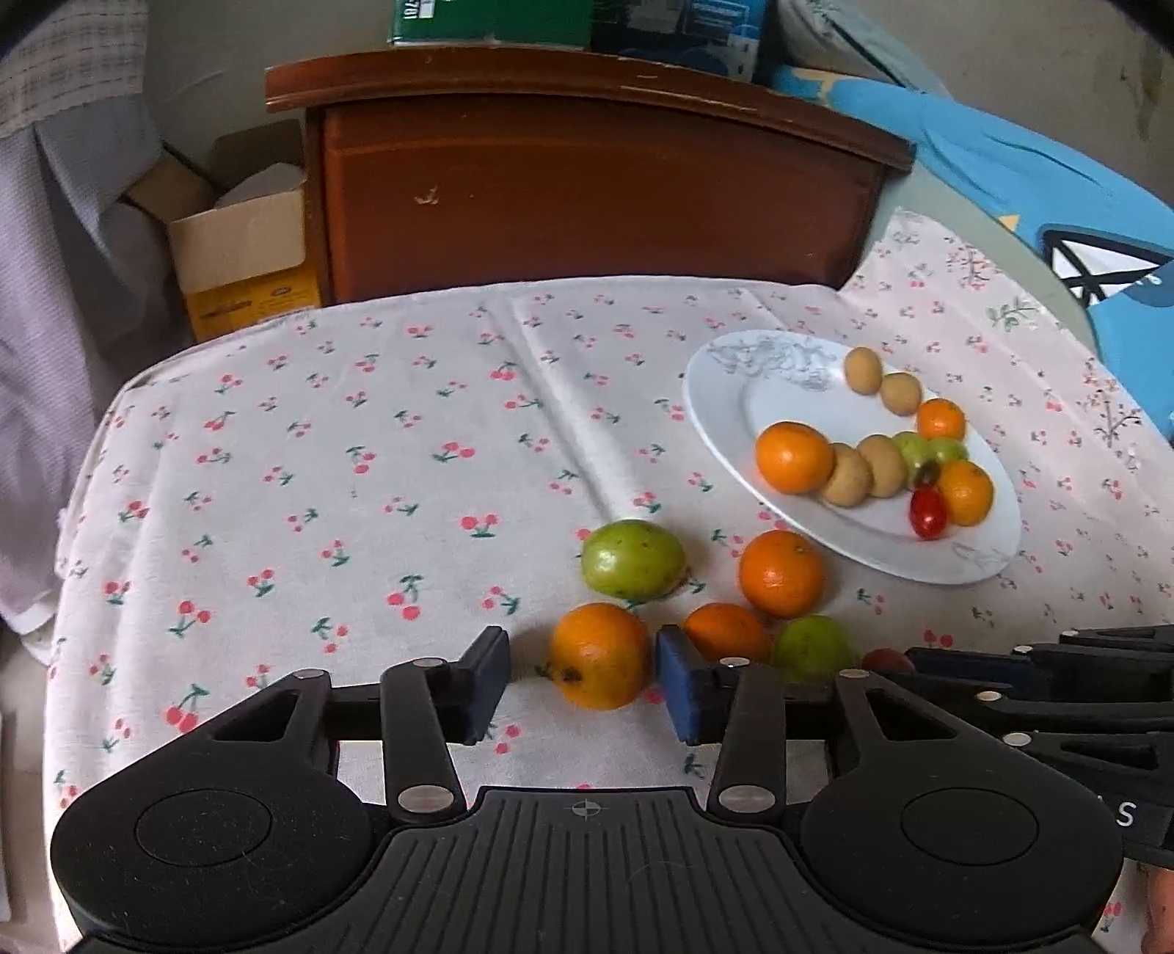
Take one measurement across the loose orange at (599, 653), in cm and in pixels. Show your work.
Real span ≈ 3.1 cm
Endpoints: (599, 603), (599, 710)
Span in pixels = 710 - 603 = 107 px
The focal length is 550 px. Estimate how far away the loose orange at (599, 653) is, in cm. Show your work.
Depth = focal length × real span / span in pixels = 550 × 3.1 / 107 = 15.9 cm
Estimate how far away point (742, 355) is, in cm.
30.0
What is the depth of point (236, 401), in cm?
23.9
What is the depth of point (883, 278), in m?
0.401
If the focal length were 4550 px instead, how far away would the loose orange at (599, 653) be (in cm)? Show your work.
Depth = focal length × real span / span in pixels = 4550 × 3.1 / 107 = 131.8 cm
